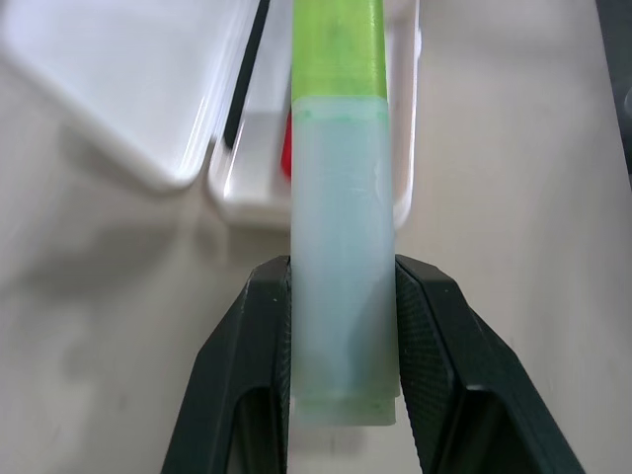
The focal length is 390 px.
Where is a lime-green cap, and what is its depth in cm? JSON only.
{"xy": [339, 34], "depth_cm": 10.0}
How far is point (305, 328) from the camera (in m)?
0.087
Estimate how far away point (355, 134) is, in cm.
9.6
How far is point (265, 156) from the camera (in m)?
0.179
